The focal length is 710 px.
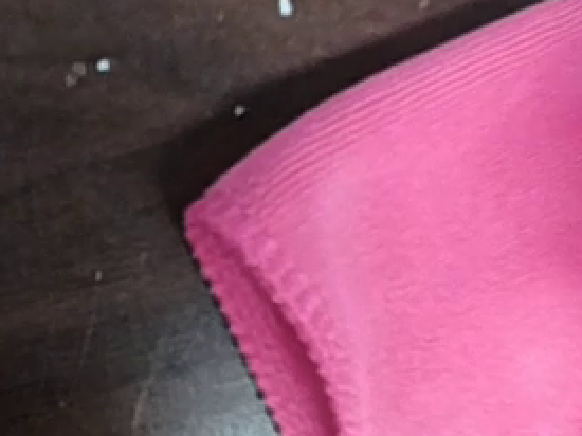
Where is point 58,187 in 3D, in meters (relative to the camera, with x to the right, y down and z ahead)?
(-0.038, -0.005, 0.113)

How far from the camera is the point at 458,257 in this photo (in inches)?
5.24

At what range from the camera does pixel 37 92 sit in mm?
111

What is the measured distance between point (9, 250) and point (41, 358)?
1.9 cm

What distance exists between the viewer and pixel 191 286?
122 mm

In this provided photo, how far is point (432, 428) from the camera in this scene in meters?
0.134

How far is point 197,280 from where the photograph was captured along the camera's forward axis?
0.122 meters

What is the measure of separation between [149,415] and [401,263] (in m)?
0.053

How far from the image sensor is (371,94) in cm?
12.5

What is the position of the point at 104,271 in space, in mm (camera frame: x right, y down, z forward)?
(-31, 9, 116)

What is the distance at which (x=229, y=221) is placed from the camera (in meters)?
0.114

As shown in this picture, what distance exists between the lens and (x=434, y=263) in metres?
0.131

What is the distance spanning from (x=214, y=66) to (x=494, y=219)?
0.198 feet

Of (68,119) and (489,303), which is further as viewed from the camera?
(489,303)

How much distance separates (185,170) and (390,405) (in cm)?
5.8

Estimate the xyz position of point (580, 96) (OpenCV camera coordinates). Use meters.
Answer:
(0.062, -0.026, 0.142)

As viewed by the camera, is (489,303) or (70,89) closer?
(70,89)

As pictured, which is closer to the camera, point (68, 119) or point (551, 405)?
point (68, 119)

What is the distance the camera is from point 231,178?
0.380 feet

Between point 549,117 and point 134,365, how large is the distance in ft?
0.311

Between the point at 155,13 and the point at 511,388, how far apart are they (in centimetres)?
10.0
